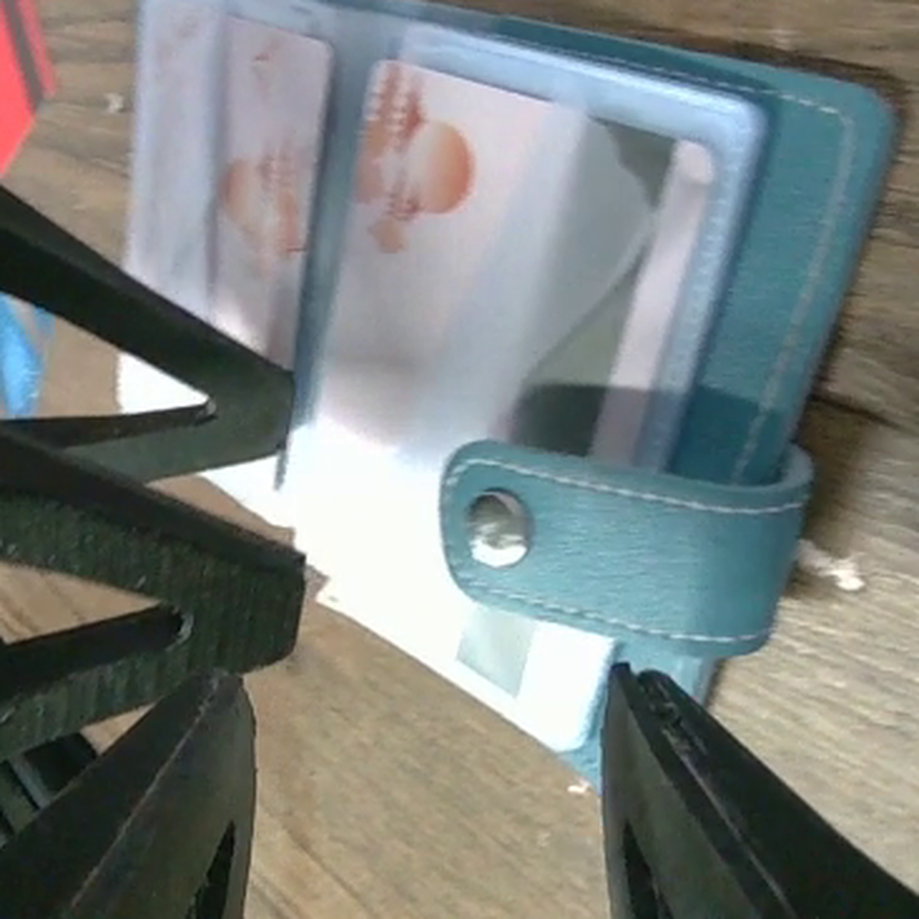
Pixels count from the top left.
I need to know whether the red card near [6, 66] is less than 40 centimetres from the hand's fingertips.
Yes.
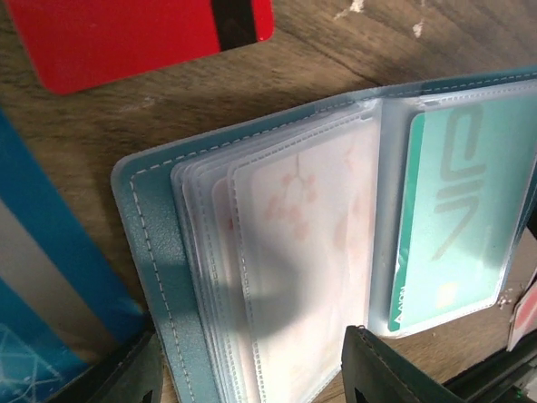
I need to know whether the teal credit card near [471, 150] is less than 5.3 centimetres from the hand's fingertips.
No.
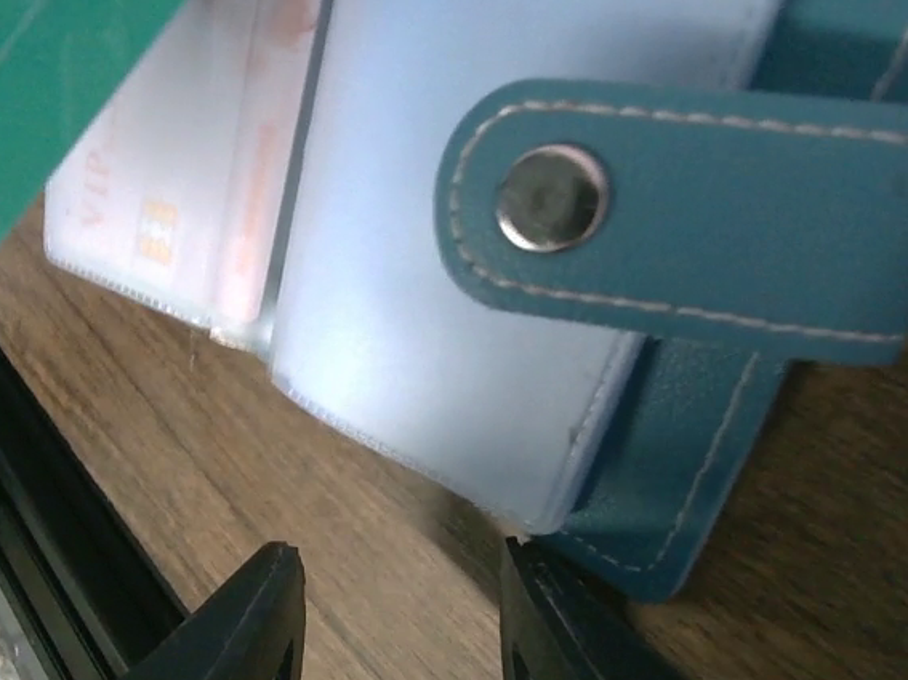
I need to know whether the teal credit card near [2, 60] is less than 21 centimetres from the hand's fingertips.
Yes.
